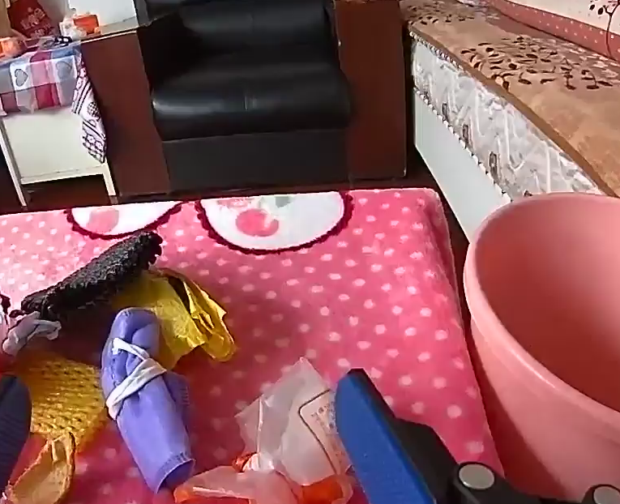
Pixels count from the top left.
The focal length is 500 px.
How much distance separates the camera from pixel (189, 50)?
Approximately 162.1 cm.
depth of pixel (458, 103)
It's 100.2 cm away.
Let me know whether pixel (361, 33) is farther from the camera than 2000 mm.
no
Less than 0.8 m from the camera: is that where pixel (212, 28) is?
no
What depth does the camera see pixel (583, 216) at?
It's 34.0 cm away.
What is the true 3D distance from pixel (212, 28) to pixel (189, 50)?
Just about 11.6 cm.
